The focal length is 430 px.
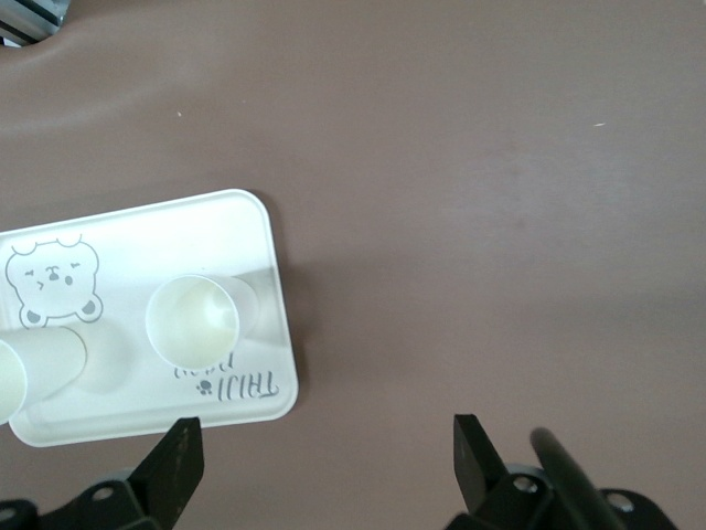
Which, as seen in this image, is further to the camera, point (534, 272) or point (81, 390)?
point (81, 390)

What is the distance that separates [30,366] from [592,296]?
0.491 m

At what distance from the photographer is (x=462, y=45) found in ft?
1.231

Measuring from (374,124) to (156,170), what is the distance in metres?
0.216

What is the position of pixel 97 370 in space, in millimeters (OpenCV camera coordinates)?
(-263, 106, 431)

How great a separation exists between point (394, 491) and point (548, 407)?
16.6 cm

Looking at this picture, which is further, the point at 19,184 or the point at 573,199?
the point at 19,184

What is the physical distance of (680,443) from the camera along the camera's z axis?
1.241ft

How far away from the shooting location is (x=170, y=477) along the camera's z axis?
124 mm

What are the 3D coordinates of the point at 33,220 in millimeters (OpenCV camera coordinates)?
(-328, -47, 430)

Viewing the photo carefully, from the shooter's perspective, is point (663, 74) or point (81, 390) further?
point (81, 390)

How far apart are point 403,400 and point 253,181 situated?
250mm

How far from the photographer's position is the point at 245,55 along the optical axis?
39.6 cm

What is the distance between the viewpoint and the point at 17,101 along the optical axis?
1.385 ft

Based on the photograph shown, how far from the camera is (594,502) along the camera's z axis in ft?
0.314

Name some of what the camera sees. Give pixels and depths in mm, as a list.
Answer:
- tray [189, 239]: 411 mm

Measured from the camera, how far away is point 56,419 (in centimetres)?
44.0

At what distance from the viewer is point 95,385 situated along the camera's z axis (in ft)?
1.419
